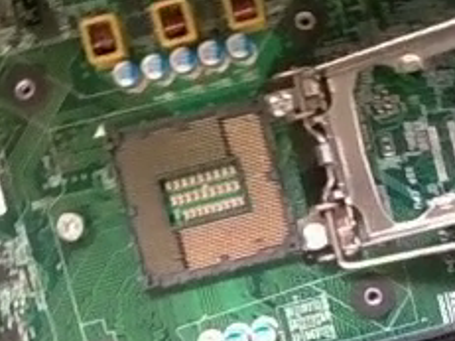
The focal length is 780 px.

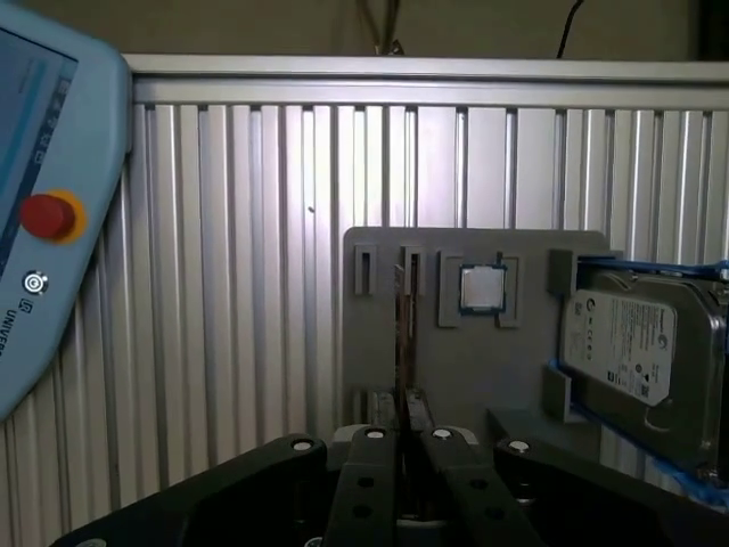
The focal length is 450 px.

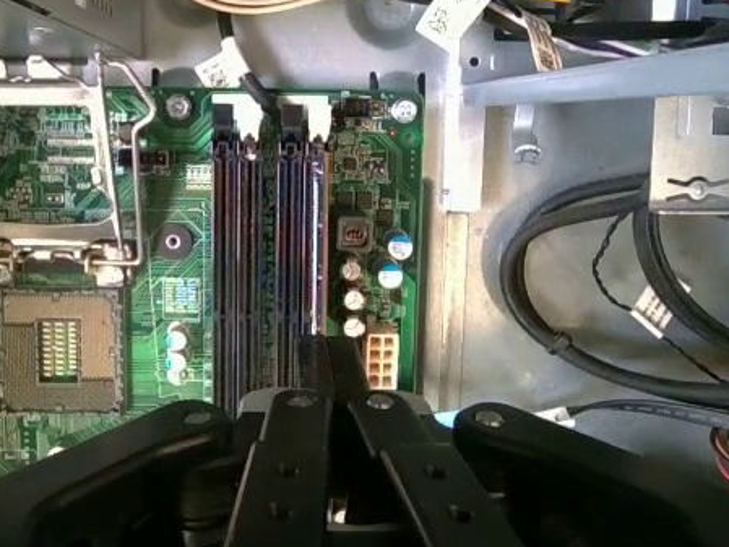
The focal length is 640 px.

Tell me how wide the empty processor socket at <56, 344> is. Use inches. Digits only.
1.5
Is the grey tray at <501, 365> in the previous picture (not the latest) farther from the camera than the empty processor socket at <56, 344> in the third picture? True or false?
True.
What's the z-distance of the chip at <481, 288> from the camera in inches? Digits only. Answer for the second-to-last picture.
13.3
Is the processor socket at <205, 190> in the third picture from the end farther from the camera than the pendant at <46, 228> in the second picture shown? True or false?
False.
